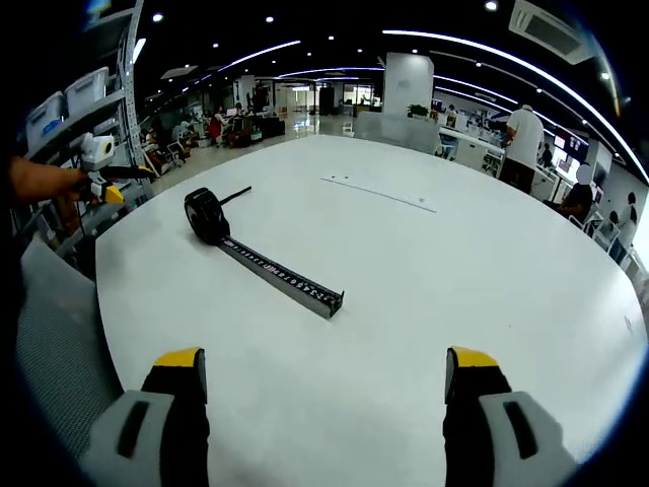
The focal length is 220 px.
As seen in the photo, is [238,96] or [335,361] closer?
[335,361]

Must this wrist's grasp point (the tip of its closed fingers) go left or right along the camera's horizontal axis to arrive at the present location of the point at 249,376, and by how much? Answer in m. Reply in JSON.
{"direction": "left", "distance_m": 0.076}

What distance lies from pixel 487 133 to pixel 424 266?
6.064 meters

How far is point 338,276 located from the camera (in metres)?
0.276

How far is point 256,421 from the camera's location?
5.42 inches

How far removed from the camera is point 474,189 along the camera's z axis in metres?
0.559

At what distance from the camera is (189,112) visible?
3936 millimetres

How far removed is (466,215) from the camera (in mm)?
415

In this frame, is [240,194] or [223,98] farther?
[223,98]

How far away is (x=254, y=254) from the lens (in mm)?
297

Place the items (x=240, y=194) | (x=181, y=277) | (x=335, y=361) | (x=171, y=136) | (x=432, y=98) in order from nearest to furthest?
(x=335, y=361)
(x=181, y=277)
(x=240, y=194)
(x=171, y=136)
(x=432, y=98)

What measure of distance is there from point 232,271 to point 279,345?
0.443 feet

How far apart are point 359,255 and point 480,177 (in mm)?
784

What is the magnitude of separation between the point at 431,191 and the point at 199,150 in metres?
5.481

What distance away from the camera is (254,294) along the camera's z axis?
0.252m

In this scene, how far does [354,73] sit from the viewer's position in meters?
4.528

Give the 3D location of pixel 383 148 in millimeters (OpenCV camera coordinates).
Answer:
(269, -471, 869)

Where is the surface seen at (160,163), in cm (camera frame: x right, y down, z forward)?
(-318.2, -170.9, 297.8)

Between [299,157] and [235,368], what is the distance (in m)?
0.701

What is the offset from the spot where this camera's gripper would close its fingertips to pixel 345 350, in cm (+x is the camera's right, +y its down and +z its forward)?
(1.7, 3.7, 7.2)

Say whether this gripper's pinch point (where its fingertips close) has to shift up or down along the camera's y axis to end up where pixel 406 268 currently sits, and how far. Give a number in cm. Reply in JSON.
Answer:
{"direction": "up", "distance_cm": 3.9}

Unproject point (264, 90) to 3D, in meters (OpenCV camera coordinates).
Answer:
(-1.735, -4.615, 4.666)

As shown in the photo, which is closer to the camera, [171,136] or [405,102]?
[171,136]

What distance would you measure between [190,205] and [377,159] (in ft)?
2.073

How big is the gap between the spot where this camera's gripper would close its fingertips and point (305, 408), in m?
0.083

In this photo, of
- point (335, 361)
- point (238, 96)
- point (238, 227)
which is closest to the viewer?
point (335, 361)

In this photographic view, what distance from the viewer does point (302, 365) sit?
185 millimetres
